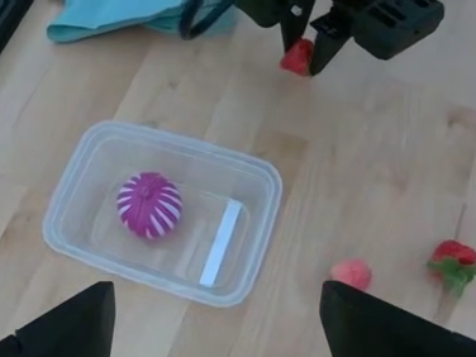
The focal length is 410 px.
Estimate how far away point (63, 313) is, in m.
0.08
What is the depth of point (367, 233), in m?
0.35
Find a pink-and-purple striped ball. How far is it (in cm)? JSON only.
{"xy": [148, 198], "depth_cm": 33.0}
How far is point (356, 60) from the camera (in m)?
0.41
